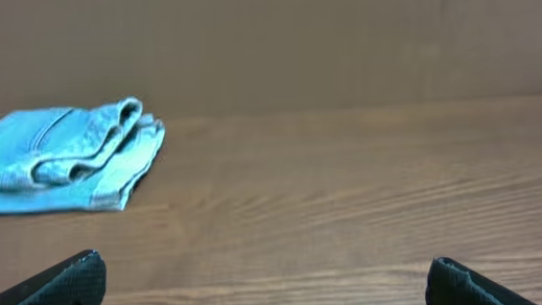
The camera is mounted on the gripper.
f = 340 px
Question: Quick one: depth of pixel column 442, row 110? A rough figure will do. Don't use digits.
Answer: Six hundred eleven millimetres

Question: quick q: pixel column 323, row 94 farther from cam than pixel column 478, row 166?
Answer: Yes

Question: Checking: how far is pixel column 527, row 153 from my camera right now? A rough figure will do. Don't use digits.
Answer: Four hundred seventy-four millimetres

Question: Does pixel column 154, row 109 or pixel column 27, row 156 sit farther from the camera?
Answer: Pixel column 154, row 109

